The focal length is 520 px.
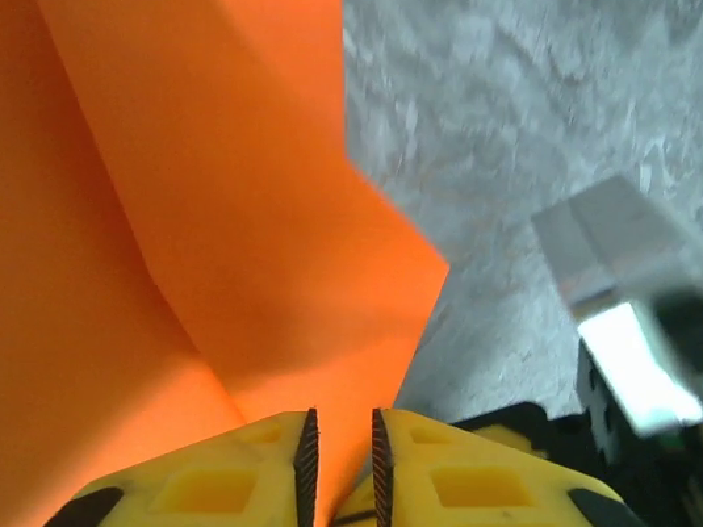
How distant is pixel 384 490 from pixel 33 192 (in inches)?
2.75

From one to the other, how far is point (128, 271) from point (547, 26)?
0.568ft

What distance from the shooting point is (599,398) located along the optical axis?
14.7 cm

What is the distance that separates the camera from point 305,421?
0.272ft

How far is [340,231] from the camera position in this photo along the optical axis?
125mm

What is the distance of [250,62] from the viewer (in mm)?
97

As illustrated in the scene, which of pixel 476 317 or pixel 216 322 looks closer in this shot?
pixel 216 322

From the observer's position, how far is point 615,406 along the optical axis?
139 millimetres

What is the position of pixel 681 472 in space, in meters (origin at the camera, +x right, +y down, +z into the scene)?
(0.079, 0.050, 0.126)

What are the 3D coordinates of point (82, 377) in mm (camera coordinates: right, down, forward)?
(-47, 20, 89)

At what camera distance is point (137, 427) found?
0.099 metres

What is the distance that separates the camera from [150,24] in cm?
8.2

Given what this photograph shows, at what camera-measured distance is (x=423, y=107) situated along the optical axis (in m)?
0.143

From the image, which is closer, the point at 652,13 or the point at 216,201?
the point at 216,201

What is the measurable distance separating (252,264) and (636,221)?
0.252 ft

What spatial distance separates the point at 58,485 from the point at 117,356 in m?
0.024

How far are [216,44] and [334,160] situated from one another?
1.54 inches

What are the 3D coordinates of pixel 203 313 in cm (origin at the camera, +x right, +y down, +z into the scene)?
(-3.0, 1.0, 10.4)

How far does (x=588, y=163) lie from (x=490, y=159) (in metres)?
0.098

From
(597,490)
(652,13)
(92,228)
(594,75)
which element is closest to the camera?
(597,490)

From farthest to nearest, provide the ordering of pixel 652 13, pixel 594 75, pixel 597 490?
1. pixel 652 13
2. pixel 594 75
3. pixel 597 490

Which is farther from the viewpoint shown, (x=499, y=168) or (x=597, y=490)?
(x=499, y=168)

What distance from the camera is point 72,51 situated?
0.075 metres
